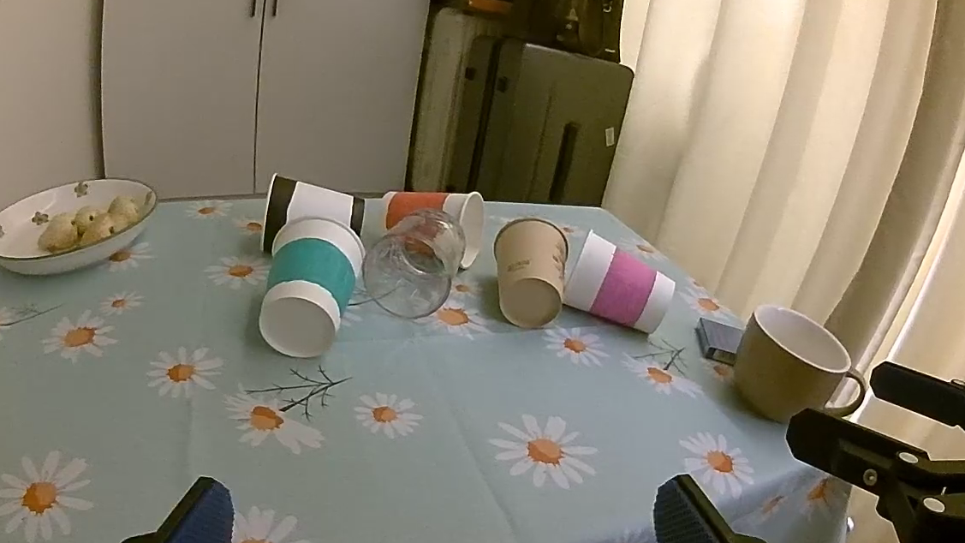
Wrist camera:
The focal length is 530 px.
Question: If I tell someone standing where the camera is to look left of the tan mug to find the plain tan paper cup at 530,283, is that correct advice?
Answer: yes

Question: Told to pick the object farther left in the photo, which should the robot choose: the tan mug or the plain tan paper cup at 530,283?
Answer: the plain tan paper cup

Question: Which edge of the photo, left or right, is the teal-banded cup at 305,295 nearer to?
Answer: left

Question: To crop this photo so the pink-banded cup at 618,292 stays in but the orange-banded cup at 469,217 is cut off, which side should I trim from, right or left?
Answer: left

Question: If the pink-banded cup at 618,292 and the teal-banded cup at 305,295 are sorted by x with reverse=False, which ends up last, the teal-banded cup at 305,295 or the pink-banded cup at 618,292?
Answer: the pink-banded cup

